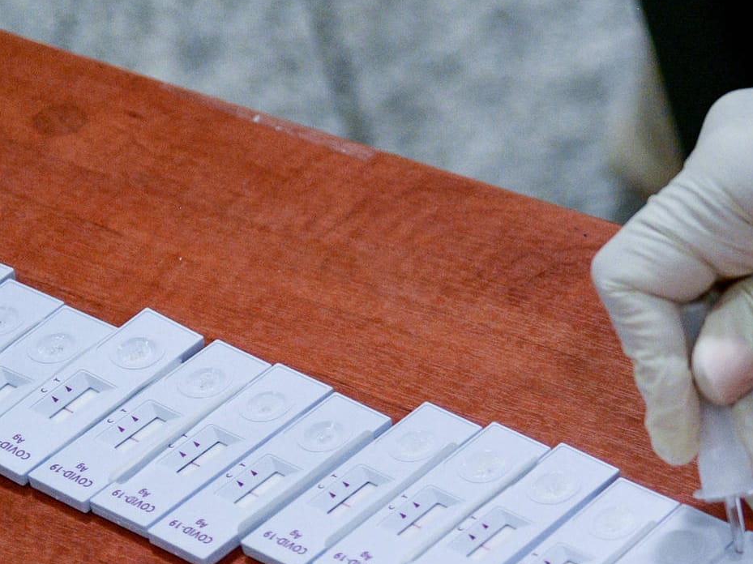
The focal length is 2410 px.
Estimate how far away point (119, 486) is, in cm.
66.4
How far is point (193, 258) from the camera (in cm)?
76.0
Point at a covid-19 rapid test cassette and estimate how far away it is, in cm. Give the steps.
Location: (266, 481)
Endpoints: (166, 549), (369, 409)
Apparent size = √((369 - 166)² + (549 - 409)²) = 247 px
Real size ≈ 6.8 cm
Distance from the camera = focal length · real size / apparent size = 2410 · 6.8 / 247 = 66.3 cm
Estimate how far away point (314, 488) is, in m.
0.661
